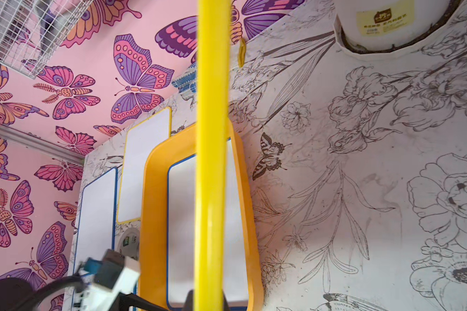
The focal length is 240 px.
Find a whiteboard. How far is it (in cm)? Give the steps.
Location: (149, 132)
Opposite edges: (117, 221), (155, 114)
Span in pixels = sqrt((155 - 117)^2 + (221 - 114)^2) = 114 px
Real span: about 32.4 cm
Depth = focal length * real span / span in pixels = 240 * 32.4 / 114 = 68.2 cm
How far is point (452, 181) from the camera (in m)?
0.28
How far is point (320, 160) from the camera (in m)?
0.39
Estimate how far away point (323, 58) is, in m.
0.44
